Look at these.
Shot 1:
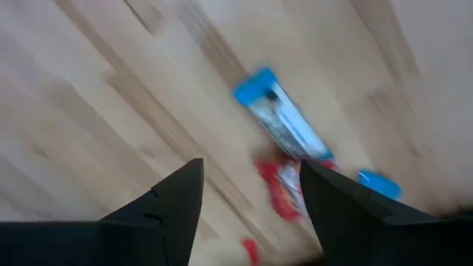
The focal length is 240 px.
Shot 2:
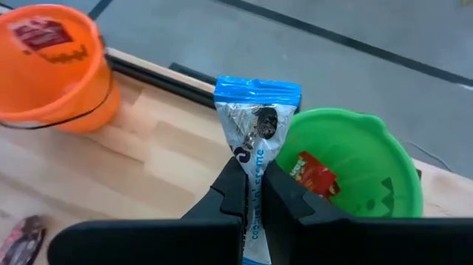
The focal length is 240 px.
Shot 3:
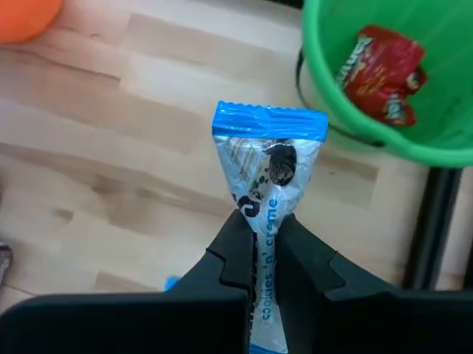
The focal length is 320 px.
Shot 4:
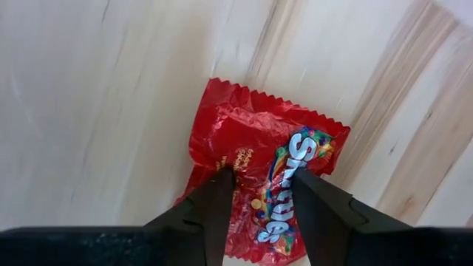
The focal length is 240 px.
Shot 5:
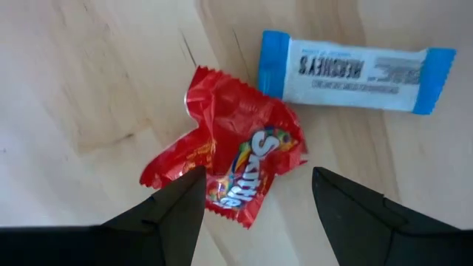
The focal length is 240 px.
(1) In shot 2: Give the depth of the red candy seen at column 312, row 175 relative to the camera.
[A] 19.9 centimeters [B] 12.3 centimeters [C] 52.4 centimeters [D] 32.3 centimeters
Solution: [D] 32.3 centimeters
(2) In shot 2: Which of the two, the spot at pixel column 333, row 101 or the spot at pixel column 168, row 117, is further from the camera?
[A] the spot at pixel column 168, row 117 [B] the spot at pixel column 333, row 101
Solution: [B] the spot at pixel column 333, row 101
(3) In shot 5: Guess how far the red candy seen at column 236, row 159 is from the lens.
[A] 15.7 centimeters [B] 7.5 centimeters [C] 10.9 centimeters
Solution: [C] 10.9 centimeters
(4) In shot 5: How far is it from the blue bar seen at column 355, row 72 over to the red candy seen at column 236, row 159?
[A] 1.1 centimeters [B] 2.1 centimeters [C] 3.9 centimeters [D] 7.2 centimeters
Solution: [D] 7.2 centimeters
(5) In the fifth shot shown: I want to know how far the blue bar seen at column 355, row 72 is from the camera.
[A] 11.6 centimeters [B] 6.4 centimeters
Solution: [A] 11.6 centimeters
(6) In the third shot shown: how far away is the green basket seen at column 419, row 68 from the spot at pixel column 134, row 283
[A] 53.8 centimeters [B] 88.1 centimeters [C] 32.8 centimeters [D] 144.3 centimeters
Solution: [C] 32.8 centimeters
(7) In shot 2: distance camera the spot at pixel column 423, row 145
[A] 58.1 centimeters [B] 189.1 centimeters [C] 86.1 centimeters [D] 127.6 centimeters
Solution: [D] 127.6 centimeters
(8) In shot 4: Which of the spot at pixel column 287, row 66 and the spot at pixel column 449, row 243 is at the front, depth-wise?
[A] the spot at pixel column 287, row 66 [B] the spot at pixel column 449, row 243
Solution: [B] the spot at pixel column 449, row 243
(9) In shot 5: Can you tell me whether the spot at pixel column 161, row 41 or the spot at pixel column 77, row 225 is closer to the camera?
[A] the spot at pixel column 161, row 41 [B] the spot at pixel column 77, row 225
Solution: [A] the spot at pixel column 161, row 41
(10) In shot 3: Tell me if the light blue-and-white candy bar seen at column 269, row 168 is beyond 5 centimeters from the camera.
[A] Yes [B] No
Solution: [A] Yes
